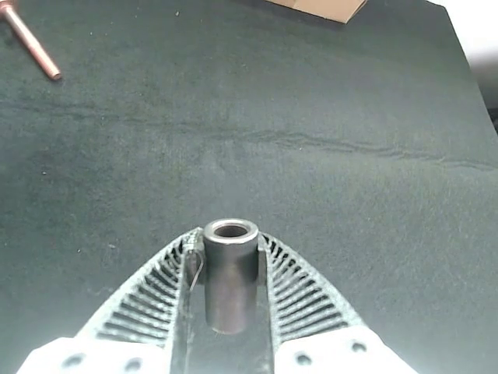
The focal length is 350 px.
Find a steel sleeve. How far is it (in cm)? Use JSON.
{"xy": [231, 284], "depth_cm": 12.5}
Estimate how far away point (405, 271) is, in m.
0.348
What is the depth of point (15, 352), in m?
0.214
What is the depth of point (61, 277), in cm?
24.1
